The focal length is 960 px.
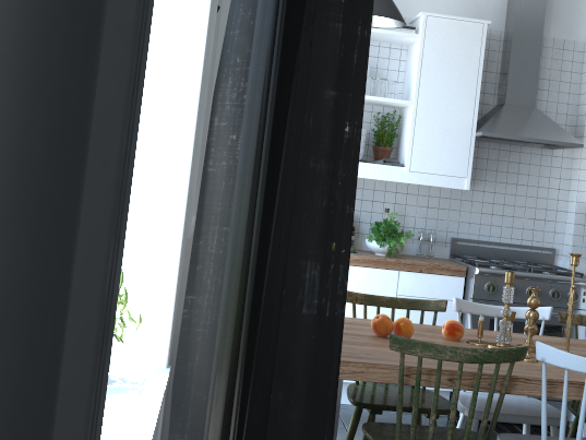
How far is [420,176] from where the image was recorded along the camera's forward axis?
5.75 metres

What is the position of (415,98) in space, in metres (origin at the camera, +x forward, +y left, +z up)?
(5.72, -0.74, 0.73)

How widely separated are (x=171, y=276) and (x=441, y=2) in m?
4.13

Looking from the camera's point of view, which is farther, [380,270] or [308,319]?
[380,270]

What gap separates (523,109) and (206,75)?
11.7 ft

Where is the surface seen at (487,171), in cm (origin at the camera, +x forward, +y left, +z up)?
(617, -126, 31)

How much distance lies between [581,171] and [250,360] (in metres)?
5.95

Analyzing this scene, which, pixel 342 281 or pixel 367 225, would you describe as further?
pixel 367 225

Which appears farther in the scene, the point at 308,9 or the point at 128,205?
the point at 128,205

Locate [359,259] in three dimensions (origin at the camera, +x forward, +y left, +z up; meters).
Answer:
(5.61, -0.39, -0.23)

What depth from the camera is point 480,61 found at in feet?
18.8

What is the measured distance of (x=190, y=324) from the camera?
1138 mm

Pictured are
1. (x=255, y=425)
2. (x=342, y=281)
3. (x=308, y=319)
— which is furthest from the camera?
(x=342, y=281)

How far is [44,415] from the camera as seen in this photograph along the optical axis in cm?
73

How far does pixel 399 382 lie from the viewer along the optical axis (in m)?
3.11

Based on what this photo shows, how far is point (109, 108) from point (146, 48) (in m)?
0.12

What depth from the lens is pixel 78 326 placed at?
78 cm

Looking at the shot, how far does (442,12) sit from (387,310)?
1961 millimetres

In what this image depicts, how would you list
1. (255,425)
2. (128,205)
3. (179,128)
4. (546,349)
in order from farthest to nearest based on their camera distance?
(546,349) → (179,128) → (128,205) → (255,425)

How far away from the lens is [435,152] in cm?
575

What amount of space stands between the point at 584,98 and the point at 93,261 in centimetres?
575

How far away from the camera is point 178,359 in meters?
1.14

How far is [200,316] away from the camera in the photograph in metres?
1.14
